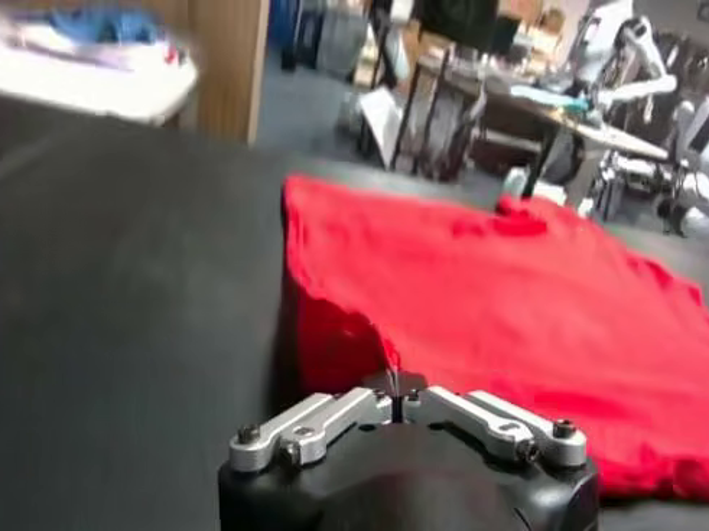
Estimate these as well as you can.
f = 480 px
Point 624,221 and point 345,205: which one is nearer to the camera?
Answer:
The nearer one is point 345,205.
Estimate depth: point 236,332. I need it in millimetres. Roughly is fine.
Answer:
Close to 331 mm.
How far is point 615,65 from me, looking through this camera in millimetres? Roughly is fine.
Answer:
2658 mm.
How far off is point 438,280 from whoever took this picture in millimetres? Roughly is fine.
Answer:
Somewhere near 452 mm.
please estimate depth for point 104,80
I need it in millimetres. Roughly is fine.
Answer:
799 mm.
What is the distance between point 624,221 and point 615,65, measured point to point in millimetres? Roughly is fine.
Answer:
Somewhere around 1235 mm.
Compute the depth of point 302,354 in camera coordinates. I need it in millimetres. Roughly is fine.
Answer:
Somewhere near 309 mm.
